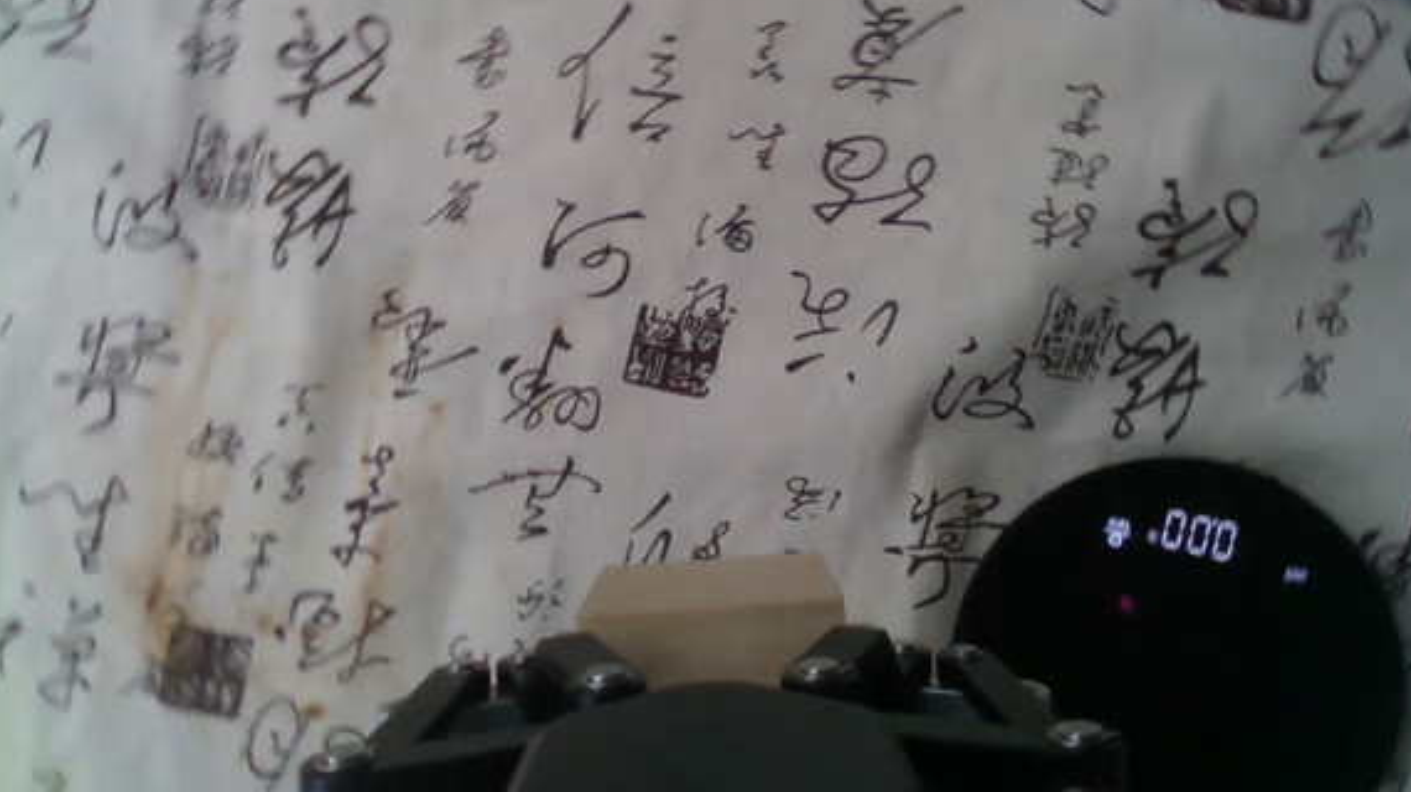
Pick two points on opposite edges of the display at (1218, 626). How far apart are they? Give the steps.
True size ≈ 14.1 cm
Endpoints: (956, 626), (1394, 626)
Size in the image = 1394 − 956 = 438 px
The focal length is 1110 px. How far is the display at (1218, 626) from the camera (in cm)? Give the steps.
Distance from the camera = focal length × true size / size in the image = 1110 × 14.1 / 438 = 35.7 cm
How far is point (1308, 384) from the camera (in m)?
0.383
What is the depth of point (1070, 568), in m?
0.369
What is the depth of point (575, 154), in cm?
39.5
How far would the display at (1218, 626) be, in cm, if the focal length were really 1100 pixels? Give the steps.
Distance from the camera = focal length × true size / size in the image = 1100 × 14.1 / 438 = 35.4 cm
